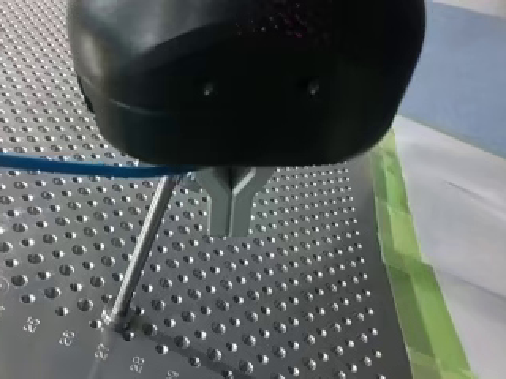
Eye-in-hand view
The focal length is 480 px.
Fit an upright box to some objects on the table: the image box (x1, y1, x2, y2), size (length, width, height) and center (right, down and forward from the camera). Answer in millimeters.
1. silver metal rod: [103, 177, 179, 324]; [10, 8, 99]; [-60, 37, 241] mm

